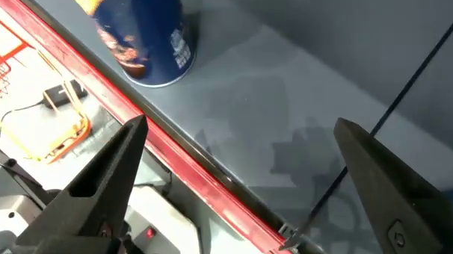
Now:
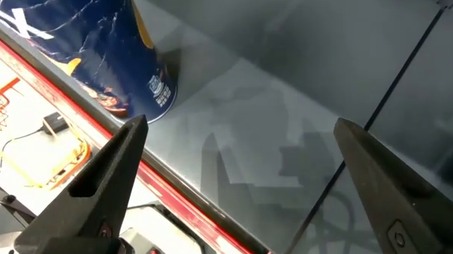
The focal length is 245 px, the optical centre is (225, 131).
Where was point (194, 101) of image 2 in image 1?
[212, 67]
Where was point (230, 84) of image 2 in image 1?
[251, 53]
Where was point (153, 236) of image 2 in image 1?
[150, 215]
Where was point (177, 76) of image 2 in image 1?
[196, 39]
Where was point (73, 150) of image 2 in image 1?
[73, 126]
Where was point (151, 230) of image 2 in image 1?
[148, 209]
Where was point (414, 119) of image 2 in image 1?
[441, 100]
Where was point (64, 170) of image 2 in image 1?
[63, 145]
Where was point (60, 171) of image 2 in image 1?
[59, 145]
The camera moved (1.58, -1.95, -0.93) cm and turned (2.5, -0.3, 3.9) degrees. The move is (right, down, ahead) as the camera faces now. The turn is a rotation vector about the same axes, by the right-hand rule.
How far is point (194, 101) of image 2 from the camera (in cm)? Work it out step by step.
In image 1: (212, 67)
Lens distortion: small
Corrected for the turn = (212, 67) rotated by (-2.5, 0.3, -3.9) degrees = (209, 79)
Parallax in y = 79 - 101 = -22 px
Pixels from centre = 79 - 131 = -52 px
Depth = (focal length * move down - pixels from centre * move ahead) / parallax = (245 * (-1.95) - (-52) * (-0.93)) / (-22) = (-477.75 - 48.36) / (-22) = -526.11 / (-22) = 23.9 cm
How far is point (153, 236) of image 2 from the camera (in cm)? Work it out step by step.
In image 1: (150, 215)
Lens distortion: small
Corrected for the turn = (150, 215) rotated by (-2.5, 0.3, -3.9) degrees = (157, 232)
Parallax in x = 157 - 153 = 4 px, too small to triangulate
Depth by eye: about 87.9 cm
